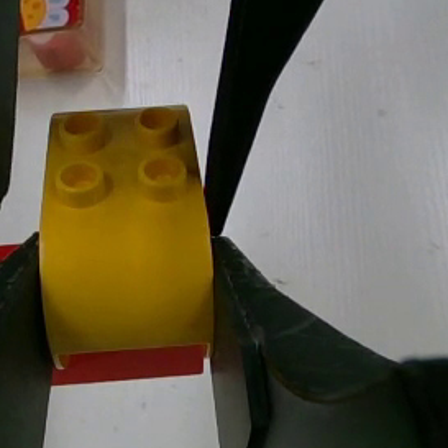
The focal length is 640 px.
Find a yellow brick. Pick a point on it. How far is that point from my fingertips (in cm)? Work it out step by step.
Where the fingertips would meet: at (130, 249), depth ≈ 14.9 cm
Yellow brick: at (127, 260), depth ≈ 11.7 cm
Ahead = object depth - fingertip depth = 11.7 - 14.9 = -3.2 cm
Right of the fingertips ≈ 0.1 cm
Down from the fingertips ≈ -0.2 cm
Straight-line distance = sqrt(ahead^2 + right^2 + down^2) = sqrt((-3.2)^2 + 0.1^2 + (-0.2)^2) = 3.2 cm
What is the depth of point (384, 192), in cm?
37.4
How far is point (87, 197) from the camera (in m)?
0.123
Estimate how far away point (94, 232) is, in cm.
12.0
